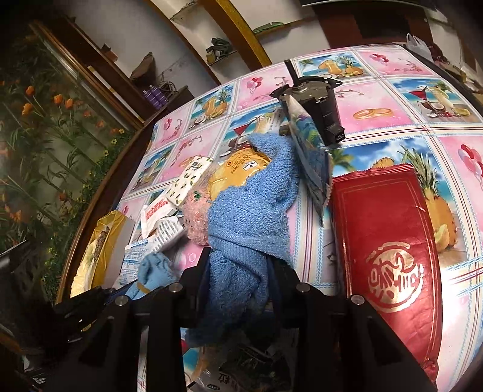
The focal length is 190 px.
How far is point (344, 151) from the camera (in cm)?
15.5
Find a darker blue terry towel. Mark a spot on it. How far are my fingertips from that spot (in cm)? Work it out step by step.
Where the fingertips would meet: pixel (240, 255), depth ~ 12.9 cm
Darker blue terry towel: pixel (247, 223), depth ~ 10.9 cm
Forward = object depth - fingertip depth = 10.9 - 12.9 = -2.0 cm
Right of the fingertips ~ 0.4 cm
Down from the fingertips ~ -2.5 cm
Total distance = sqrt(forward**2 + right**2 + down**2) = sqrt((-2.0)**2 + 0.4**2 + (-2.5)**2) = 3.2 cm
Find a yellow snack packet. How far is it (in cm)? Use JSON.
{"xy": [238, 172], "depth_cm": 16.3}
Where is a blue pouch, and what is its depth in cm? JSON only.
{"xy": [308, 156], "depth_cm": 11.1}
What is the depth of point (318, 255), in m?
0.120
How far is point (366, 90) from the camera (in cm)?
18.1
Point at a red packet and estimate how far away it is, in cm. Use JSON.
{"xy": [389, 241], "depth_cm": 7.7}
